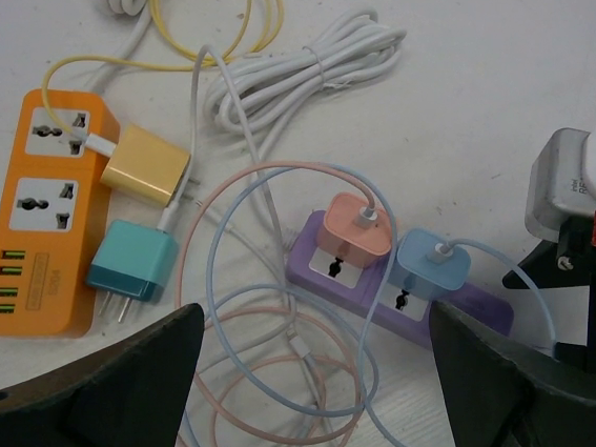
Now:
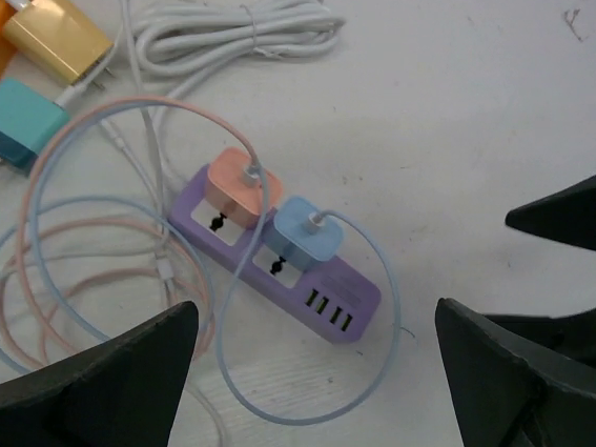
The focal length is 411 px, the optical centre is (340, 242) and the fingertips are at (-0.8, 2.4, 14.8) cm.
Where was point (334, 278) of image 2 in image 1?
[459, 301]
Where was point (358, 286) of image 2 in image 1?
[486, 305]
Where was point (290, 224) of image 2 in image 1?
[415, 258]
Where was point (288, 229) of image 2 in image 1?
[413, 264]
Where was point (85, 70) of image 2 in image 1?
[175, 188]
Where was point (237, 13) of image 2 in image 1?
[301, 55]
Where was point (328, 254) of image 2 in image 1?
[459, 281]
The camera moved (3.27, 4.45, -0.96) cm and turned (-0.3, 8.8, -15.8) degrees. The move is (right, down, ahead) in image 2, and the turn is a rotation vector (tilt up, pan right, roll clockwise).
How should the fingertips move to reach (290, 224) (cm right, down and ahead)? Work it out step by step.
In image 1: (415, 258)
Lens distortion: small
Corrected for the turn = (415, 258) rotated by (0.3, -8.8, 15.8) degrees = (345, 267)
Disparity in x = 345 − 290 = 55 px
Pixels from centre = 345 − 340 = 5 px
Depth = (focal length × move right − pixels from centre × move ahead) / disparity = (411 × 3.27 − 5 × (-0.96)) / 55 = (1343.97 − (-4.8)) / 55 = 1348.77 / 55 = 24.5 cm
Right of the camera = (x − centre x) × depth / focal length = (290 − 340) × 24.5 / 411 = -3.0 cm
Down from the camera = (y − centre y) × depth / focal length = (224 − 242) × 24.5 / 411 = -1.1 cm
From the fingertips = (right, down, depth) − fingertips = (-3.0, -1.1, 24.5) − (-0.8, 2.4, 14.8) = (-2.2, -3.5, 9.7) cm
Would the fingertips close on that exact spot? no
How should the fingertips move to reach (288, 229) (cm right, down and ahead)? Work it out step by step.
In image 1: (413, 264)
Lens distortion: small
Corrected for the turn = (413, 264) rotated by (0.3, -8.8, 15.8) degrees = (342, 272)
Disparity in x = 342 − 288 = 54 px
Pixels from centre = 342 − 340 = 2 px
Depth = (focal length × move right − pixels from centre × move ahead) / disparity = (411 × 3.27 − 2 × (-0.96)) / 54 = (1343.97 − (-1.92)) / 54 = 1345.89 / 54 = 24.9 cm
Right of the camera = (x − centre x) × depth / focal length = (288 − 340) × 24.9 / 411 = -3.2 cm
Down from the camera = (y − centre y) × depth / focal length = (229 − 242) × 24.9 / 411 = -0.8 cm
From the fingertips = (right, down, depth) − fingertips = (-3.2, -0.8, 24.9) − (-0.8, 2.4, 14.8) = (-2.4, -3.2, 10.1) cm
Would the fingertips close on that exact spot? no
